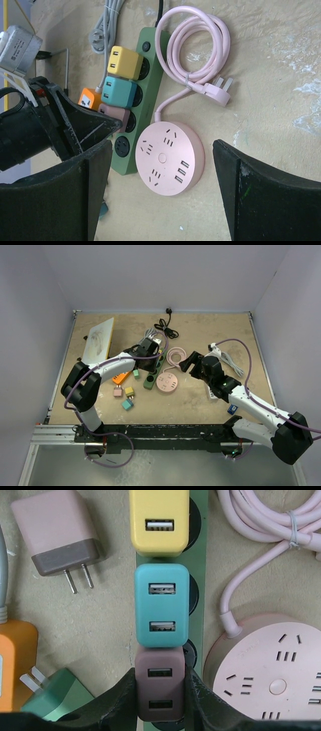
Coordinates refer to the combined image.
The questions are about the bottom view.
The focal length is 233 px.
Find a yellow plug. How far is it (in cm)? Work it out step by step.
Position in the image: (159, 517)
Edges: (130, 521), (189, 521)
Span in pixels = 189 - 130 = 59 px
Physical span: about 2.5 cm
Depth = focal length * physical span / span in pixels = 233 * 2.5 / 59 = 9.9 cm
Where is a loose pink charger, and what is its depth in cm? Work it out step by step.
Position in the image: (59, 529)
Edges: (30, 553), (94, 528)
Span in pixels = sqrt((94 - 30)^2 + (553 - 528)^2) = 69 px
Physical span: about 4.2 cm
Depth = focal length * physical span / span in pixels = 233 * 4.2 / 69 = 14.2 cm
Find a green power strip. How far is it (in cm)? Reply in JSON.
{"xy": [197, 609], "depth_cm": 16.0}
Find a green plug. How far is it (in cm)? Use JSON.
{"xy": [59, 696], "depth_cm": 16.1}
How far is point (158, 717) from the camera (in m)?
0.11
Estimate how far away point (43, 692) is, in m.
0.16
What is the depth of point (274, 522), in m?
0.16
